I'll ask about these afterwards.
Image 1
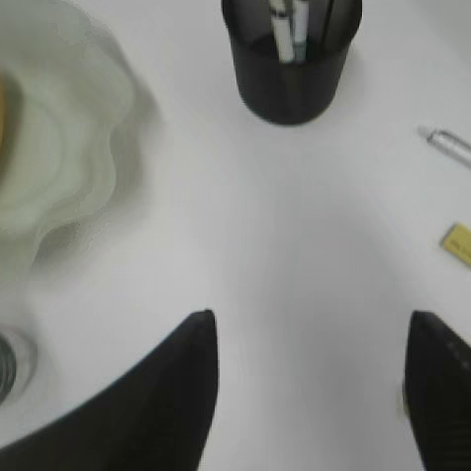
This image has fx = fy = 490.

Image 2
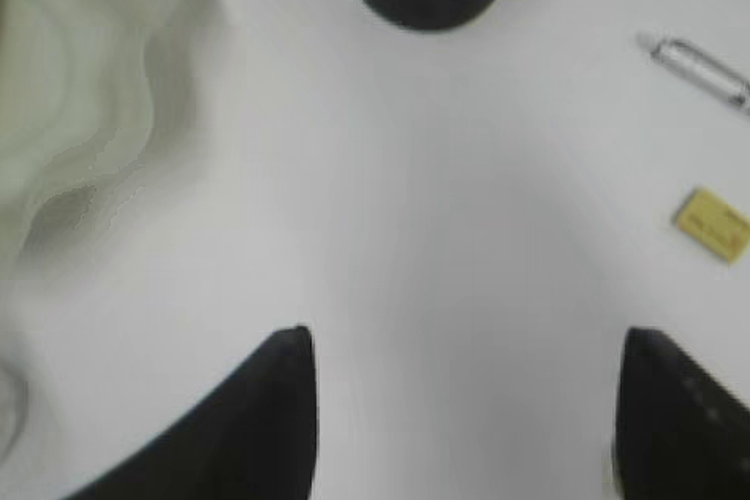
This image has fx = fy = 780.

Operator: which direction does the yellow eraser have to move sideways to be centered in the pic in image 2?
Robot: left
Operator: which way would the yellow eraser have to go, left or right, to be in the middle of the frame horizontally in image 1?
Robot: left
